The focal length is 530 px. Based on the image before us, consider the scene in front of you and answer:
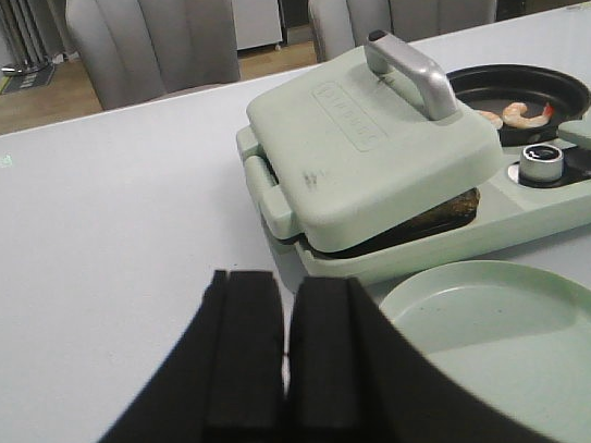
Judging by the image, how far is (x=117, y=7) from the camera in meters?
1.556

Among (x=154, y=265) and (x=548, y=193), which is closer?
(x=548, y=193)

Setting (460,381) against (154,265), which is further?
(154,265)

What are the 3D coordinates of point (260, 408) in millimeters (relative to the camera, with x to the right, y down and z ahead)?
(-5, 27, 78)

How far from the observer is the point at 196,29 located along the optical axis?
1.646 meters

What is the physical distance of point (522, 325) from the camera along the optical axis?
1.327 feet

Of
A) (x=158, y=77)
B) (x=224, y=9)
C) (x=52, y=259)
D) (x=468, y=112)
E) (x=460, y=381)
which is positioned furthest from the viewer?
(x=158, y=77)

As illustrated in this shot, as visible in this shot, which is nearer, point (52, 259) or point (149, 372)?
point (149, 372)

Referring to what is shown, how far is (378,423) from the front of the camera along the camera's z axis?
0.245 feet

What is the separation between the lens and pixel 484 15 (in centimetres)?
131.3

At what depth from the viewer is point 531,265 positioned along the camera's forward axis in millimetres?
459

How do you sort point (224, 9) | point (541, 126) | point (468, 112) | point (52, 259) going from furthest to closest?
1. point (224, 9)
2. point (52, 259)
3. point (541, 126)
4. point (468, 112)

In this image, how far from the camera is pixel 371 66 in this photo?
51.5 centimetres

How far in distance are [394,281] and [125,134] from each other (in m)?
0.510

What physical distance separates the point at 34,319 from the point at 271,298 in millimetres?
454

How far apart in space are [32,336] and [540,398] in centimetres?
40.2

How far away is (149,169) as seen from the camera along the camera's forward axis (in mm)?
693

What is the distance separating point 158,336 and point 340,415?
1.301ft

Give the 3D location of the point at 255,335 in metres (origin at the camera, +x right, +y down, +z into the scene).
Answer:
(-0.007, 0.019, 0.092)

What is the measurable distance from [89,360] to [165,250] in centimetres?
13.8

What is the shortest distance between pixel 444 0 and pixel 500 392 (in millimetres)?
1218

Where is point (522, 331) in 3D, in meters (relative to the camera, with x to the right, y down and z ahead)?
(0.166, 0.080, 0.401)

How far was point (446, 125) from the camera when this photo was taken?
411 millimetres
